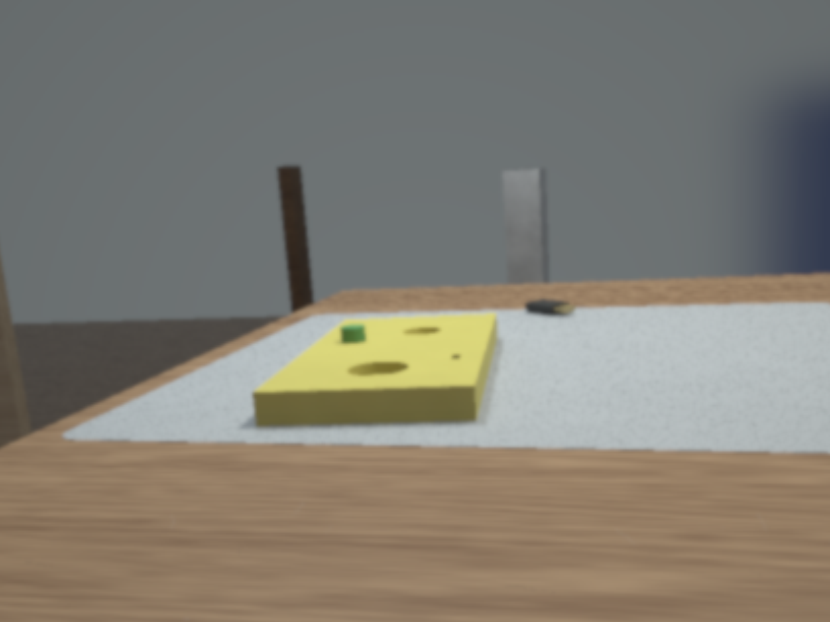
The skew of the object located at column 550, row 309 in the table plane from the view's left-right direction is 55°.
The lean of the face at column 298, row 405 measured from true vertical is 0°.
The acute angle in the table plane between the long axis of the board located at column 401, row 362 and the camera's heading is 9°.
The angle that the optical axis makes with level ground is 9°.
